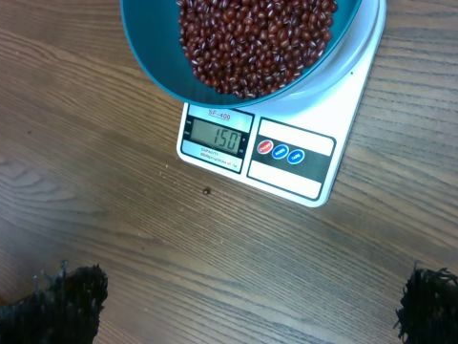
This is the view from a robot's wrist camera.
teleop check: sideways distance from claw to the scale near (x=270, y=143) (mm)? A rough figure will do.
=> Right: 10 millimeters
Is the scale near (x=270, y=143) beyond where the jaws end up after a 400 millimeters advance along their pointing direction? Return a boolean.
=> False
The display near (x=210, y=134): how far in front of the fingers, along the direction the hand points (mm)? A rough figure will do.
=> Roughly 205 millimeters
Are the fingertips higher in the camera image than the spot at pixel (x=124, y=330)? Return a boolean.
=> True
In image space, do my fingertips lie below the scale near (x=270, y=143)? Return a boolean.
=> True
